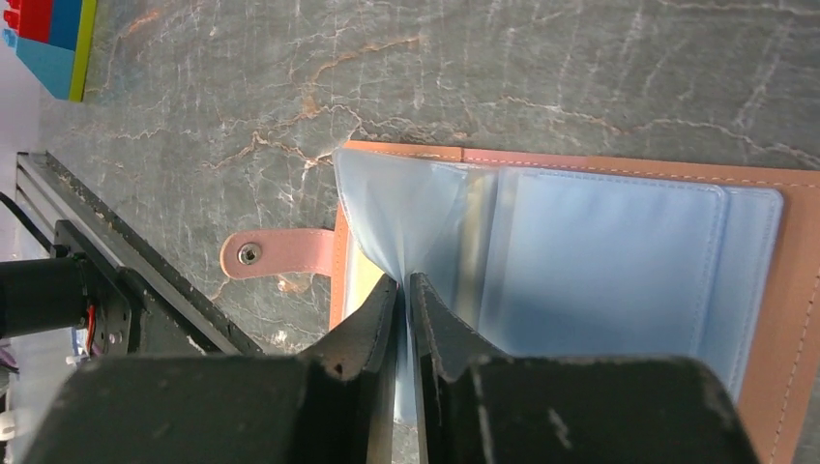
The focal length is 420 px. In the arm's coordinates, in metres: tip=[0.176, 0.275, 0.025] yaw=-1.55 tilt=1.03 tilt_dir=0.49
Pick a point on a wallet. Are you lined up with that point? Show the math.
Wallet: pixel (593, 255)
Going straight down, the gripper lands at: (431, 277)
Gap right in the image: about 0.061 m
Gap up in the image: about 0.011 m
Image right, in the arm's axes = (cos(yaw), sin(yaw)) = (cos(-1.55), sin(-1.55)) = (0.021, -1.000)
Image up, in the arm's axes = (-sin(yaw), cos(yaw)) = (1.000, 0.021)
Move = gap right * image right + gap up * image up = 0.061 * (0.021, -1.000) + 0.011 * (1.000, 0.021) = (0.012, -0.061) m
Target = tip + move = (0.176, 0.275) + (0.012, -0.061) = (0.188, 0.214) m
Length of the move = sqrt(0.012^2 + (-0.061)^2) = 0.062 m
Lined up (within 0.02 m)? 0.062 >= 0.02, so no
